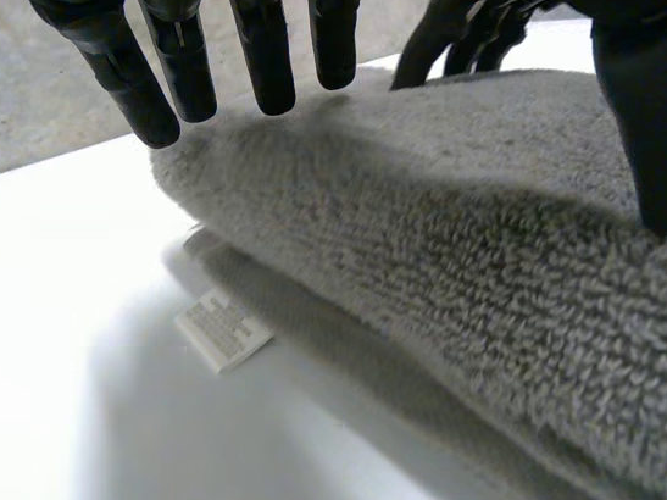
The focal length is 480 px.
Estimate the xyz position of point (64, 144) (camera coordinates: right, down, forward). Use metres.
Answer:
(-0.316, -0.124, 0.565)

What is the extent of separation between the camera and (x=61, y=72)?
54.3 centimetres

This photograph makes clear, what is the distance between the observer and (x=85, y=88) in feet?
1.841

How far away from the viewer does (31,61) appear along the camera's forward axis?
52.5 centimetres

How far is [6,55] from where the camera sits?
0.512 m

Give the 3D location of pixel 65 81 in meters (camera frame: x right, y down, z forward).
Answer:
(-0.305, -0.192, 0.547)

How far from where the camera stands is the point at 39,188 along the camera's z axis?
0.454m

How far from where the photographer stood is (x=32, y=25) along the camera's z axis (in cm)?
51.6

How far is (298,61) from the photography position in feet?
2.280

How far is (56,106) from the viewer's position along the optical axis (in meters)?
0.551

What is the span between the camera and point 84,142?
1.888ft

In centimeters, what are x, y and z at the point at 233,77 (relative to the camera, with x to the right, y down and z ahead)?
(-13.6, -23.4, 65.3)
